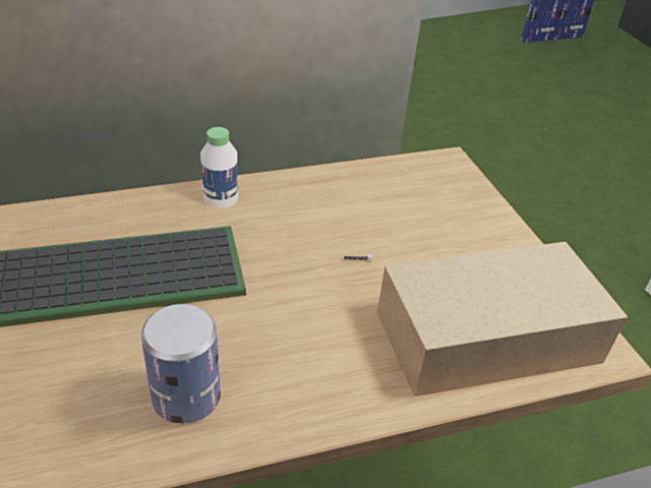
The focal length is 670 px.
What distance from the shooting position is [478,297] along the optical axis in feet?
2.472

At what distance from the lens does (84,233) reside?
2.998 ft

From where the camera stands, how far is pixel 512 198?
2.372 metres

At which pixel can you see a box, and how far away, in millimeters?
(495, 317), 731 millimeters

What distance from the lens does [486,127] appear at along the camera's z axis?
2.743 meters

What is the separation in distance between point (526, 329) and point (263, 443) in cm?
30.2

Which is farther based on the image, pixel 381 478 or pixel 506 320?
pixel 381 478

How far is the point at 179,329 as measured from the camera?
25.45 inches

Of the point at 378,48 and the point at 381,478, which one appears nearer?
the point at 378,48

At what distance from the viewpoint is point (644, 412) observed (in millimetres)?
1702

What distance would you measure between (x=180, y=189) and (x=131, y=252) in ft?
0.566

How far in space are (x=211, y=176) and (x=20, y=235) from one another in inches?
10.74

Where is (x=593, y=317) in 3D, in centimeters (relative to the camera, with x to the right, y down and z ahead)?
(29.2, 8.1, 74.1)

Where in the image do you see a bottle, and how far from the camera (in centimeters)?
(219, 170), 93.3 centimeters

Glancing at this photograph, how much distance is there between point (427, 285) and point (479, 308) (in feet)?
0.206

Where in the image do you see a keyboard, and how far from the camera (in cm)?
[55, 283], 81.3 cm

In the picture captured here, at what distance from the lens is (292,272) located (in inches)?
34.69

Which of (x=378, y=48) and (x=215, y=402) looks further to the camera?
(x=378, y=48)

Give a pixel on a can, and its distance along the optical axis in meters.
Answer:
(182,363), 0.626 meters

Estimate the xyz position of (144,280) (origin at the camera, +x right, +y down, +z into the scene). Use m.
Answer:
(-0.228, 0.045, 0.832)

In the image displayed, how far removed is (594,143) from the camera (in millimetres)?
2696
